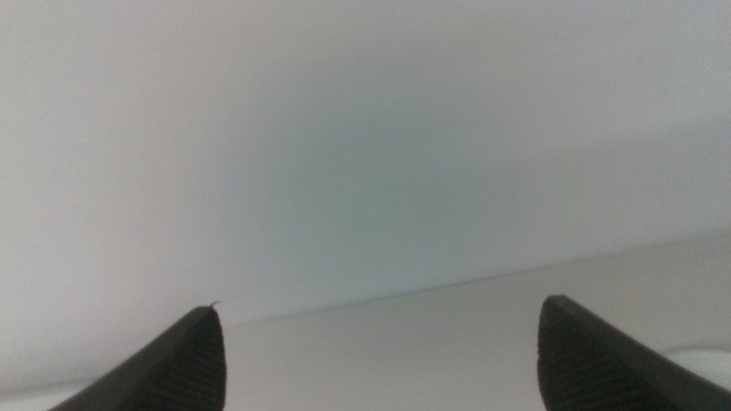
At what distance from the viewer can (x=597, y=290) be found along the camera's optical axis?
0.675m

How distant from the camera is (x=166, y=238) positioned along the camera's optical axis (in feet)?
2.062

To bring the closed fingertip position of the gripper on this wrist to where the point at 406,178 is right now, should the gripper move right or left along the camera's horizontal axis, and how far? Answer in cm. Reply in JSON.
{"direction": "right", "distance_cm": 4.6}

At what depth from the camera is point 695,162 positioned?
2.184ft

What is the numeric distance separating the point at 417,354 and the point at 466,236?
16.5cm

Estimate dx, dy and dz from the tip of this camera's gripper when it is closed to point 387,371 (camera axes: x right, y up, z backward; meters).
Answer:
(0.023, -0.164, -0.490)

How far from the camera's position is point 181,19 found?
51.3 cm

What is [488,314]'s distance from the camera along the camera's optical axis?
66.4cm

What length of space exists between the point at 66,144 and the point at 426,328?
0.467m

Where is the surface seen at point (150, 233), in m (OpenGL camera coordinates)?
(-0.258, -0.033, -0.623)

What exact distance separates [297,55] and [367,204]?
0.653 ft

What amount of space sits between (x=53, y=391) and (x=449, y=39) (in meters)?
0.671

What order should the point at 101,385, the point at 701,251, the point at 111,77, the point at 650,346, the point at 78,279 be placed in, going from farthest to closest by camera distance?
the point at 701,251, the point at 78,279, the point at 650,346, the point at 111,77, the point at 101,385

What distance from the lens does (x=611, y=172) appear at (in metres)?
0.657

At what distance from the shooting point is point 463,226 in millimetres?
671

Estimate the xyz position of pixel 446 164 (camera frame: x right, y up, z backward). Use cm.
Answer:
(9.8, 4.9, -62.4)

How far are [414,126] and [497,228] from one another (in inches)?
7.47

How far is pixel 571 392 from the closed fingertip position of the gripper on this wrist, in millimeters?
41

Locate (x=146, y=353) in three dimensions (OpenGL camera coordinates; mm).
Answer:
(-40, -27, -94)

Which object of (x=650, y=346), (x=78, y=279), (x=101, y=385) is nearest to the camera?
(x=101, y=385)

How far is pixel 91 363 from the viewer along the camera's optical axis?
0.715 meters

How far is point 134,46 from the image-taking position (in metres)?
0.519

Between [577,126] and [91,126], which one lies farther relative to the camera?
[577,126]

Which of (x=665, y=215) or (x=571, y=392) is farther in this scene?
(x=665, y=215)

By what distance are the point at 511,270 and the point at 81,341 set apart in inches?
23.20

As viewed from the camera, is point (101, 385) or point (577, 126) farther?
point (577, 126)

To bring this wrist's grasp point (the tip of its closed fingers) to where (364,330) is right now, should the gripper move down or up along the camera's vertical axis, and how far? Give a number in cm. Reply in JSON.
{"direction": "down", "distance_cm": 13.1}
